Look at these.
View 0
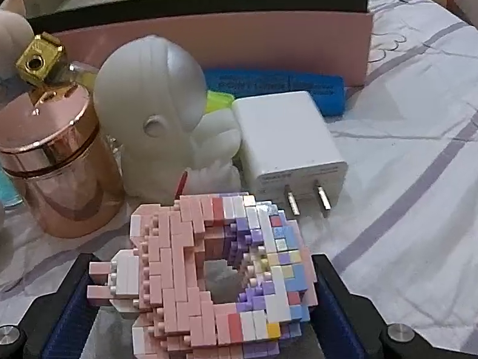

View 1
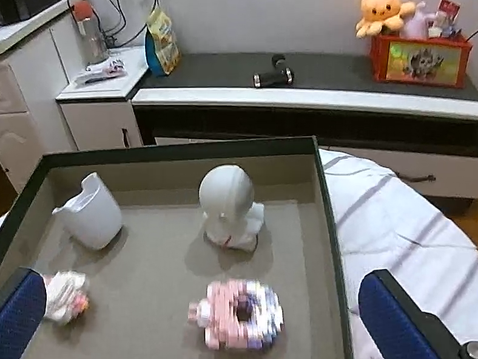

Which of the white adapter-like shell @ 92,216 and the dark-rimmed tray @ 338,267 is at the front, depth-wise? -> The dark-rimmed tray.
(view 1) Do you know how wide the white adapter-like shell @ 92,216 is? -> 0.051 meters.
